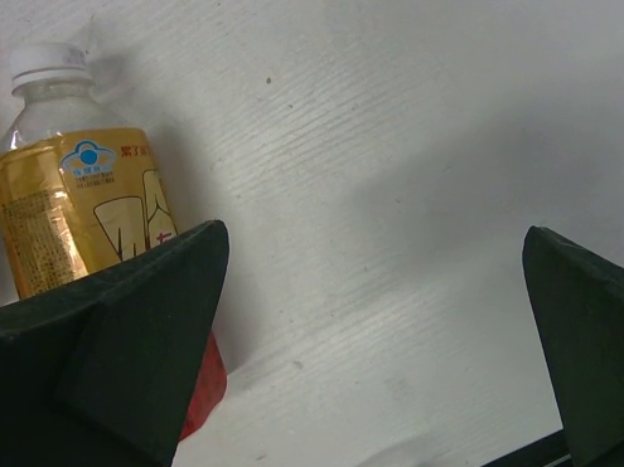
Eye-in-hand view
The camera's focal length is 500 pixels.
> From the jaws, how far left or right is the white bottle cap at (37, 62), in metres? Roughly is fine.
Left by 0.14 metres
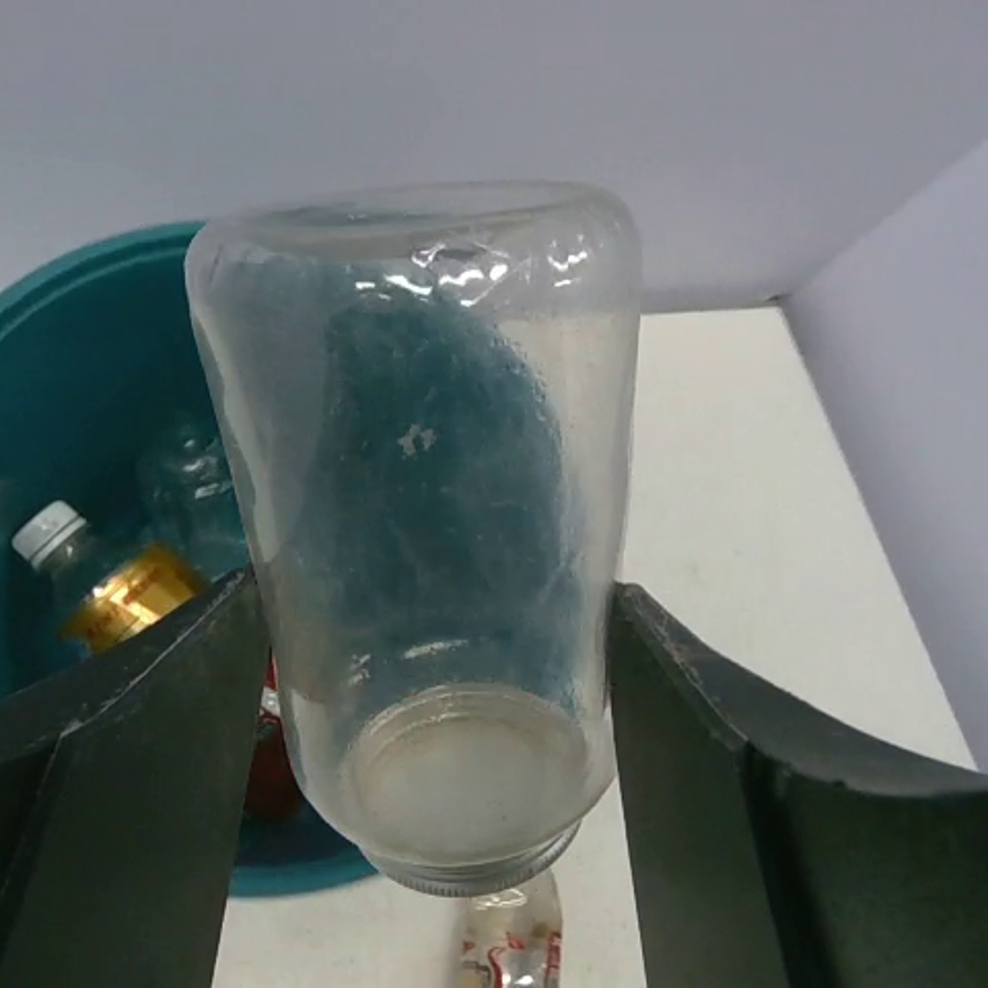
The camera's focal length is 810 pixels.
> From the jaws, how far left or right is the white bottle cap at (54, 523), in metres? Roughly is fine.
Left by 0.18 metres
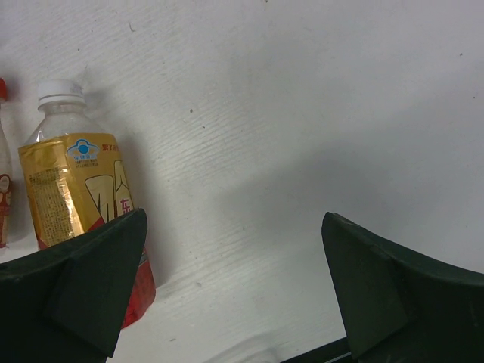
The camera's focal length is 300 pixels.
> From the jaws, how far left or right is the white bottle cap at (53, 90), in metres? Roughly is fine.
Left by 0.13 metres
